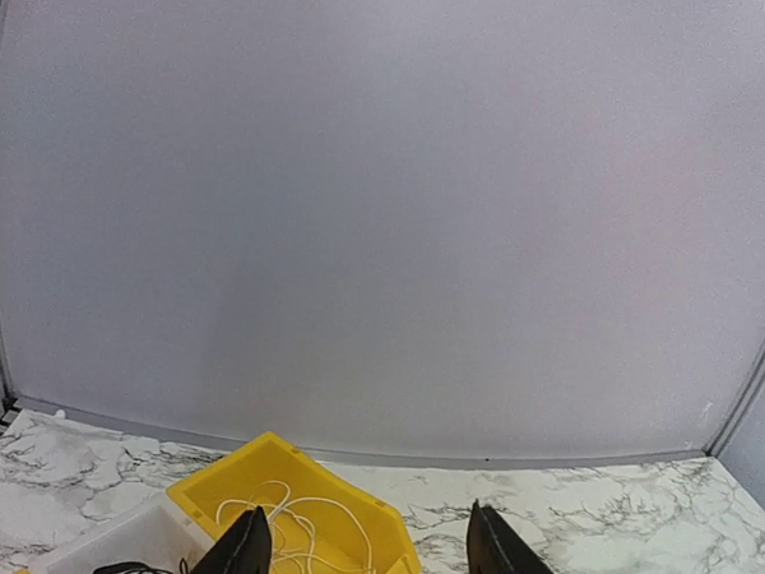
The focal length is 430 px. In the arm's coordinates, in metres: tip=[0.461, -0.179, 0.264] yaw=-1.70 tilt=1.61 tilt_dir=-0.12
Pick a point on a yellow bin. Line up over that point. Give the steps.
Yellow bin: pixel (239, 476)
Going straight down, the gripper lands: below the picture
Offset right in the picture ≈ -0.068 m
Offset up in the picture ≈ 0.191 m
Picture right, in the arm's axes = (cos(yaw), sin(yaw)) = (cos(-1.70), sin(-1.70)) = (-0.129, -0.992)
Picture up, in the arm's axes = (-sin(yaw), cos(yaw)) = (0.992, -0.129)
Move = offset right · picture right + offset up · picture up = -0.068 · (-0.129, -0.992) + 0.191 · (0.992, -0.129) = (0.198, 0.043) m
New position = tip + move = (0.461, -0.179) + (0.198, 0.043) = (0.659, -0.136) m
Distance to move = √(0.198² + 0.043²) = 0.203 m
Lined up before moving (within 0.02 m)? 0.203 ≥ 0.02, so no
